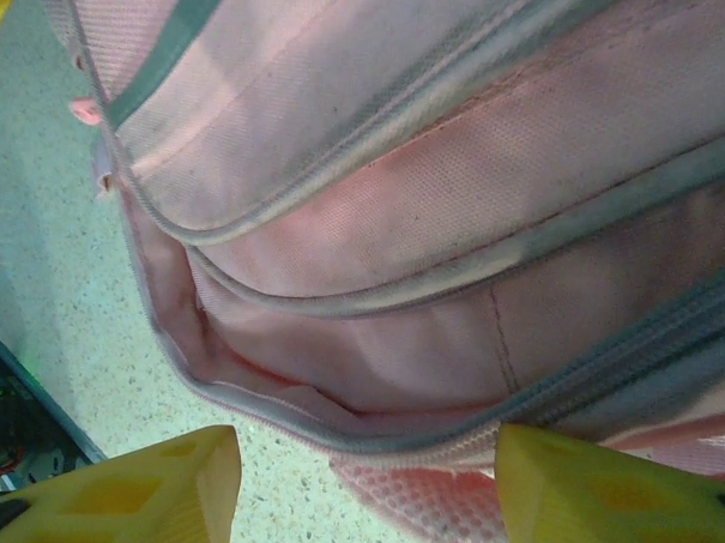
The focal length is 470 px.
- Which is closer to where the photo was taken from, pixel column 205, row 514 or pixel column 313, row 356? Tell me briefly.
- That would be pixel column 205, row 514.
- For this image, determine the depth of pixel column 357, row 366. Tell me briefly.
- It's roughly 5.0 in from the lens.
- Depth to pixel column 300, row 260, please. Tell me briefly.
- Roughly 5.1 in.
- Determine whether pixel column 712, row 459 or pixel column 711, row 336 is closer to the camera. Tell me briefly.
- pixel column 711, row 336
